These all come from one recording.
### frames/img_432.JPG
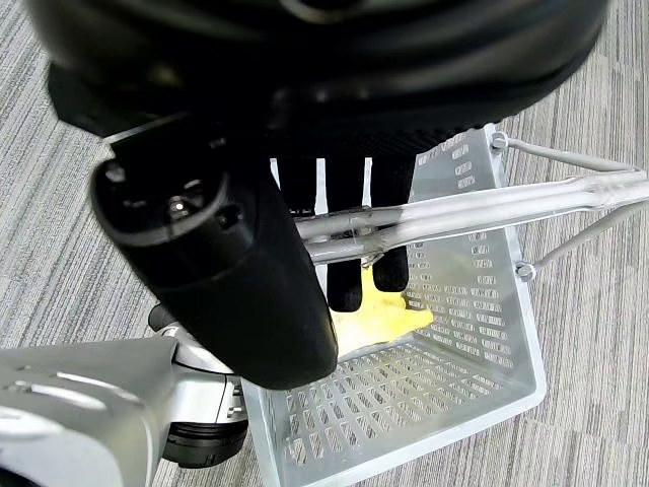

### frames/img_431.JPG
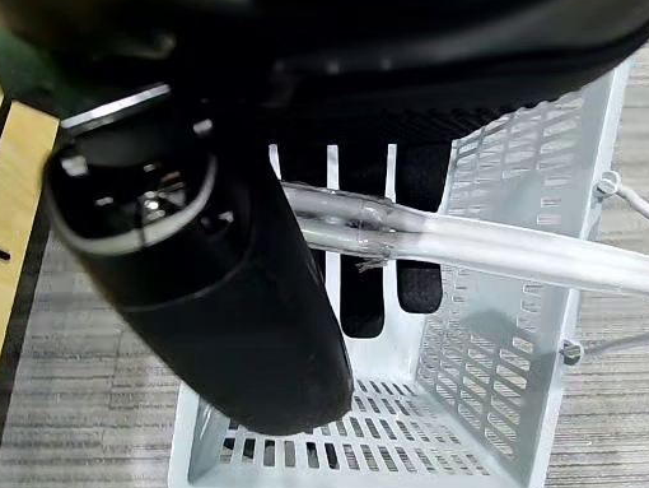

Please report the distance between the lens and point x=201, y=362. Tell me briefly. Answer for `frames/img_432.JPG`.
Estimated at 25.9cm.
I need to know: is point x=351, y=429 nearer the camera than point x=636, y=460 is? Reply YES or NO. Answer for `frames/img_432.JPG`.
YES.
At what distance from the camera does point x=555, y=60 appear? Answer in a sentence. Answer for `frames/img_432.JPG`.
It's about 4.9cm away.
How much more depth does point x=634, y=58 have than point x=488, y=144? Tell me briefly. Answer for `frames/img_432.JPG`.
Around 59.7cm deeper.
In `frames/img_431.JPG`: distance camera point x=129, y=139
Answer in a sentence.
Its depth is about 5.5cm.
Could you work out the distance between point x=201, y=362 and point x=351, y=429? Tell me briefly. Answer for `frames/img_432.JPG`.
Approximately 17.5cm.
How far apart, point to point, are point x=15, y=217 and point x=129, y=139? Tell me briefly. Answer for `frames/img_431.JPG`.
About 71.7cm.
